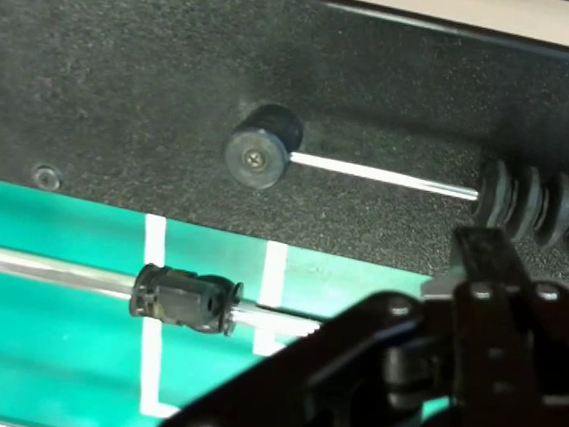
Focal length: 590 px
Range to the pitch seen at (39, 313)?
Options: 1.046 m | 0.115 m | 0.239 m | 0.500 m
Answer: 0.500 m
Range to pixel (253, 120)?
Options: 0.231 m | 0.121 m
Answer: 0.231 m
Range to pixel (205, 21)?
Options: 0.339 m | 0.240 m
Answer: 0.240 m
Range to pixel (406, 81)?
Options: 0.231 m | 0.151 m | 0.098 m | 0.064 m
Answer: 0.231 m
